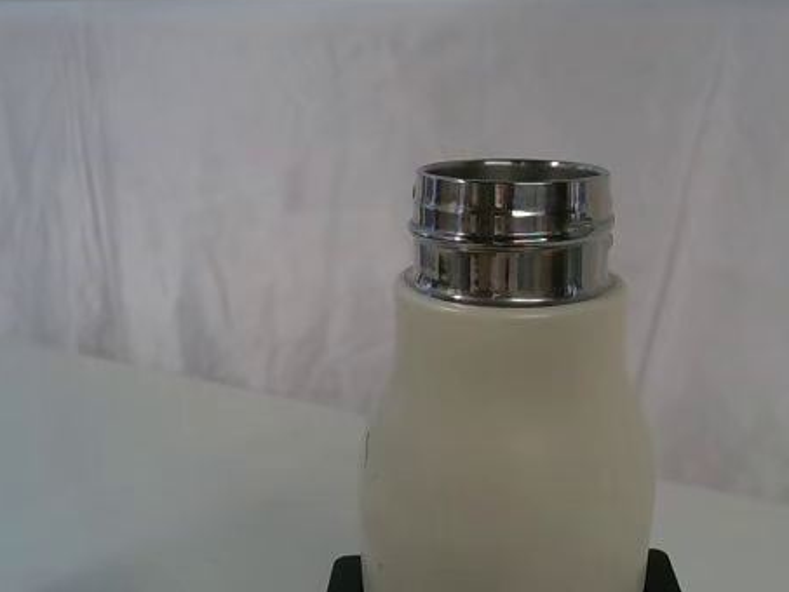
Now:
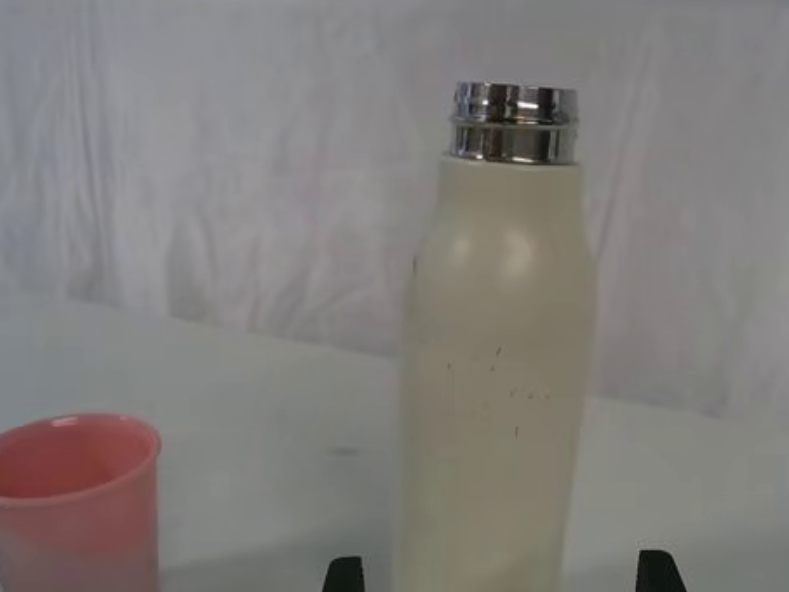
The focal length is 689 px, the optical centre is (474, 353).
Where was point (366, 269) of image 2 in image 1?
[390, 318]
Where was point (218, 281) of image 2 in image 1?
[231, 329]
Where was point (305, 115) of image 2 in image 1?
[319, 149]
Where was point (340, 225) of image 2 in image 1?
[360, 270]
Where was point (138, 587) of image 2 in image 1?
out of view
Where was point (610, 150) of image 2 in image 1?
[672, 186]
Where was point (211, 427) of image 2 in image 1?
[203, 531]
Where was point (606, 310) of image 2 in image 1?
[668, 371]
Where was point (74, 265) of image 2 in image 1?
[83, 310]
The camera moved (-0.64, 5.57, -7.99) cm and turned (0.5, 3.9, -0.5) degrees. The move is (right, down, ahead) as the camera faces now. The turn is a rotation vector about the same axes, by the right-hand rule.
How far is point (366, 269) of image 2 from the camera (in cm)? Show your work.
Match in image 1: (390, 318)
Lens distortion: small
Without the rotation = (390, 318) rotated by (-0.5, -3.9, 0.5) degrees = (342, 323)
Parallax in y = 323 - 269 = 54 px
Pixels from centre = 323 - 353 = -30 px
Depth = (focal length * move down - pixels from centre * move ahead) / parallax = (689 * 5.57 - (-30) * (-7.99)) / 54 = (3837.73 - 239.7) / 54 = 3598.03 / 54 = 66.6 cm
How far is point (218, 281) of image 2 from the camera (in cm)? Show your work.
Match in image 1: (231, 329)
Lens distortion: small
Without the rotation = (231, 329) rotated by (-0.5, -3.9, 0.5) degrees = (177, 332)
Parallax in y = 332 - 281 = 51 px
Pixels from centre = 332 - 353 = -21 px
Depth = (focal length * move down - pixels from centre * move ahead) / parallax = (689 * 5.57 - (-21) * (-7.99)) / 51 = (3837.73 - 167.79) / 51 = 3669.94 / 51 = 72.0 cm
